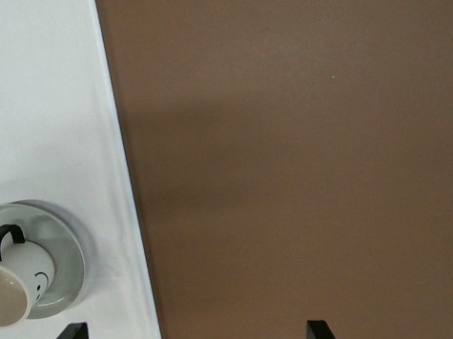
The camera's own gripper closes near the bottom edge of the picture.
Is the gray plate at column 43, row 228 left or right of the robot hand? Return JSON. Answer: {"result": "left"}
How deep is the gray plate relative to the fingertips, in the gripper's pointing direction, in m? Return JSON. Answer: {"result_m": 0.371}
